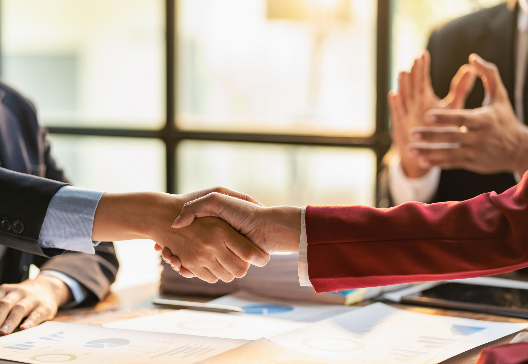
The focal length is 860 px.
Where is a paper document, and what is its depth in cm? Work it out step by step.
Position in the image: (210, 324)
Edges: (105, 324), (305, 324)
Apparent size = 305 - 105 = 200 px
Real size: about 24.9 cm
Depth = focal length * real size / apparent size = 860 * 24.9 / 200 = 107.1 cm
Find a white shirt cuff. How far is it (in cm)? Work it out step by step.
Position in the image: (303, 252)
Edges: (303, 207), (305, 286)
Apparent size = sqrt((305 - 303)^2 + (286 - 207)^2) = 79 px
Real size: about 9.6 cm
Depth = focal length * real size / apparent size = 860 * 9.6 / 79 = 104.5 cm
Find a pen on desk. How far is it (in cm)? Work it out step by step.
Position in the image: (197, 305)
Edges: (152, 301), (243, 310)
Apparent size = sqrt((243 - 152)^2 + (310 - 301)^2) = 91 px
Real size: about 12.2 cm
Depth = focal length * real size / apparent size = 860 * 12.2 / 91 = 115.3 cm
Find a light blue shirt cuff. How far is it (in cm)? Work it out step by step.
Position in the image: (70, 220)
Edges: (58, 248), (83, 188)
Apparent size = sqrt((83 - 58)^2 + (248 - 188)^2) = 65 px
Real size: about 8.2 cm
Depth = focal length * real size / apparent size = 860 * 8.2 / 65 = 108.5 cm
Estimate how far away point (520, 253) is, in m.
1.008
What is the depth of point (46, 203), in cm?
106.0
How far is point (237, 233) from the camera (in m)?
1.135
